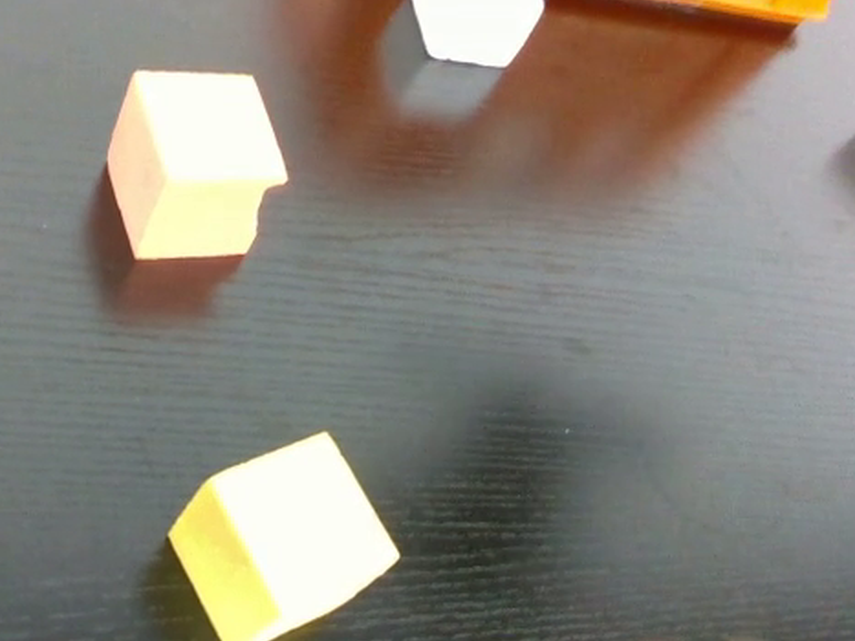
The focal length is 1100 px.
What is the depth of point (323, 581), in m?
0.255
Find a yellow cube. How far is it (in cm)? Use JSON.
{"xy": [279, 537], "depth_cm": 25.6}
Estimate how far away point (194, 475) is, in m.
0.298
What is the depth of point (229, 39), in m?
0.383
